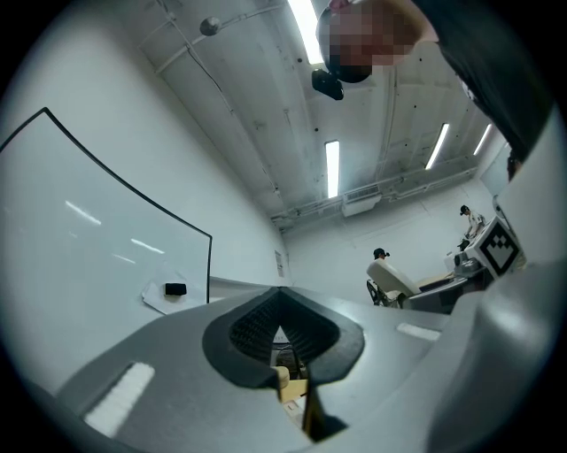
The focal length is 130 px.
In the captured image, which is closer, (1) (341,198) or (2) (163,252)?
(2) (163,252)

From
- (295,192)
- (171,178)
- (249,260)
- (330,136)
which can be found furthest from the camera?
(295,192)

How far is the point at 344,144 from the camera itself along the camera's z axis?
2.188 metres

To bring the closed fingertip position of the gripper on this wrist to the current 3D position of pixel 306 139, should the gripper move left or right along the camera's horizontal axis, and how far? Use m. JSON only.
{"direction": "right", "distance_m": 0.403}

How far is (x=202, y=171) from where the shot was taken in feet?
4.078

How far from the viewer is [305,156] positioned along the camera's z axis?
7.491 feet

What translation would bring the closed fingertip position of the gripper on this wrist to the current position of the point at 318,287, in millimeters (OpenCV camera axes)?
(840, 1440, 2843)

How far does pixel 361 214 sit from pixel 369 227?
17.15 inches

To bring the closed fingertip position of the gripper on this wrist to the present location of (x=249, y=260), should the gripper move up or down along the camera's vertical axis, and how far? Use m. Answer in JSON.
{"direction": "down", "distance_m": 0.396}

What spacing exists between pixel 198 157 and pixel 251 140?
2.665ft

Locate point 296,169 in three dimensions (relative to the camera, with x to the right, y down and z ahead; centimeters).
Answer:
(26.4, -110.2, 249.3)

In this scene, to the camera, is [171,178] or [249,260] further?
[249,260]

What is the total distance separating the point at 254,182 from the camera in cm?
236.9

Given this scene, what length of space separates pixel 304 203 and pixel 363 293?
8.475 feet

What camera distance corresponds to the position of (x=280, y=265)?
2777mm

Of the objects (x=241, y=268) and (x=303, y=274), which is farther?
(x=303, y=274)

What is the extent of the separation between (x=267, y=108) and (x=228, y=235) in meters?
1.827

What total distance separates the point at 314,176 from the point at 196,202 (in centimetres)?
234.9

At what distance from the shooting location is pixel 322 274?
3061 mm

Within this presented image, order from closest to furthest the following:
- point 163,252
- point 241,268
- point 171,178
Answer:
point 163,252, point 171,178, point 241,268

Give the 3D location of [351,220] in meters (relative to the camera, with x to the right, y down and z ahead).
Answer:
(1.854, -0.129, 3.387)

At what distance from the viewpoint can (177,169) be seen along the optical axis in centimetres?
89.3

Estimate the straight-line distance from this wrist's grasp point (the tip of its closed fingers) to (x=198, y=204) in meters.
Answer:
1.233

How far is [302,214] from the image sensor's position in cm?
330.3

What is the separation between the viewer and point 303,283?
3.103m

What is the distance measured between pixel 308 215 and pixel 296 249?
1077mm

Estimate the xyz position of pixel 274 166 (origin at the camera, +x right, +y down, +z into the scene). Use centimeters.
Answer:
(-16.1, -109.8, 236.5)
